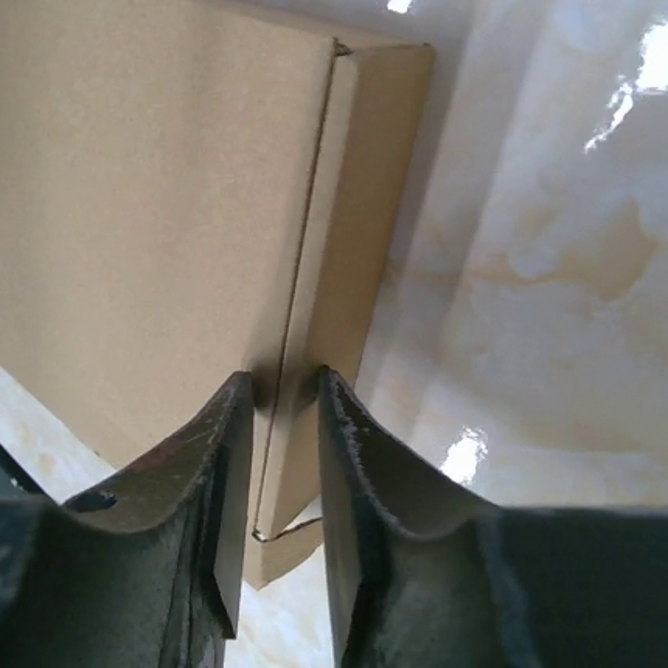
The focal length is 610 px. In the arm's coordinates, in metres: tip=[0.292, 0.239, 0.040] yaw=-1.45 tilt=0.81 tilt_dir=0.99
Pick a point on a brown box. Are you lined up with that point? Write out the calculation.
Brown box: at (157, 210)
Where the gripper would land if lowered straight down: (286, 382)
Gap right in the image ≈ -0.036 m
Gap up in the image ≈ 0.039 m
Image right, in the arm's axes = (cos(yaw), sin(yaw)) = (cos(-1.45), sin(-1.45)) = (0.121, -0.993)
Image up, in the arm's axes = (-sin(yaw), cos(yaw)) = (0.993, 0.121)
Move = gap right × image right + gap up × image up = -0.036 × (0.121, -0.993) + 0.039 × (0.993, 0.121) = (0.034, 0.040) m
Target = tip + move = (0.292, 0.239) + (0.034, 0.040) = (0.326, 0.279) m
Length of the move = √(0.034² + 0.040²) = 0.052 m
Lined up (within 0.02 m)? 0.052 ≥ 0.02, so no
